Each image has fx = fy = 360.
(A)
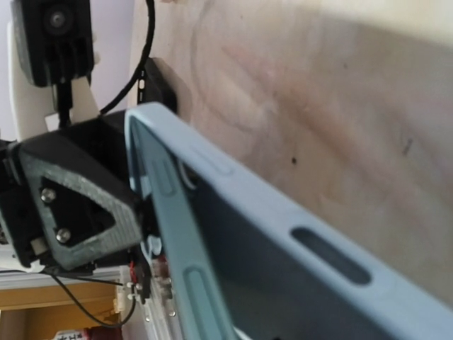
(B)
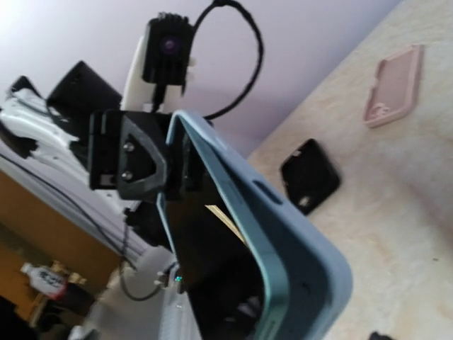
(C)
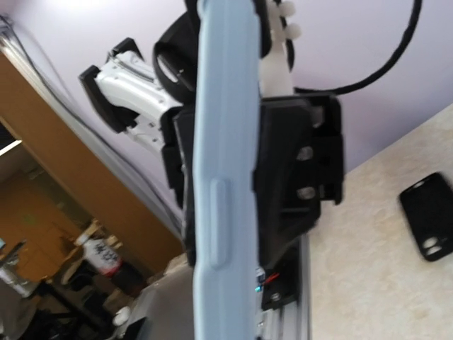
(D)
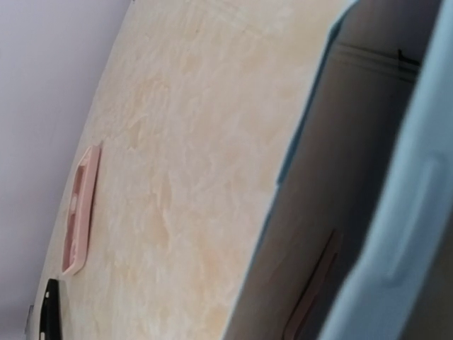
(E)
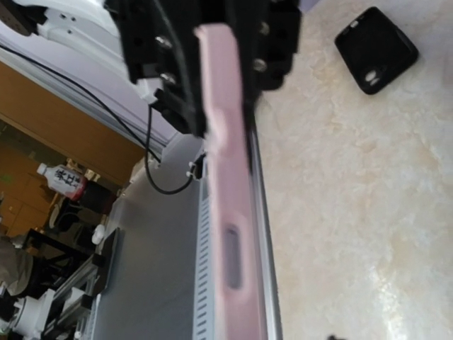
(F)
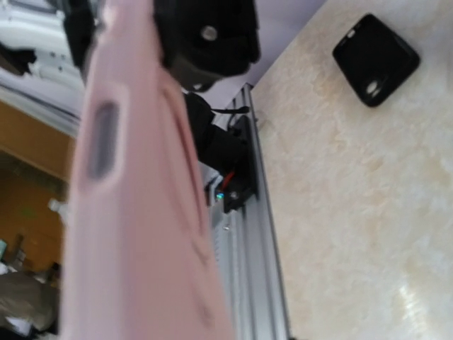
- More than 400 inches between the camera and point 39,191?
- No
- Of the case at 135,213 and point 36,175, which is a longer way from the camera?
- Point 36,175
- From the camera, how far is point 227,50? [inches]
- 7.0 inches
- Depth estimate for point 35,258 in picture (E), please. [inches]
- 104.1 inches
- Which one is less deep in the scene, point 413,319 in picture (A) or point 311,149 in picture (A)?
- Point 413,319 in picture (A)
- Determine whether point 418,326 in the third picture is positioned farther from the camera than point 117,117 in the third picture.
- No
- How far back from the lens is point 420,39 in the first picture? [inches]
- 3.4 inches
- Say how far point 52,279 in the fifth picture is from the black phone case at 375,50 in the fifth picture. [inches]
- 140.2 inches
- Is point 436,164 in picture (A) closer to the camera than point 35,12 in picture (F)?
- Yes
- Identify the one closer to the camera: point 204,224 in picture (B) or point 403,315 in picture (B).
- Point 204,224 in picture (B)
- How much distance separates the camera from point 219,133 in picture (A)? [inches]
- 8.7 inches
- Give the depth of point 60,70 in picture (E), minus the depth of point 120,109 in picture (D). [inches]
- 13.2 inches
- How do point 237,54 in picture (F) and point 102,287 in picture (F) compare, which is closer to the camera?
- Point 102,287 in picture (F)
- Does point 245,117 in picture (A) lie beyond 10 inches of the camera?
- No
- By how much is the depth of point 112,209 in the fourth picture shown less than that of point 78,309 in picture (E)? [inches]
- 16.4 inches
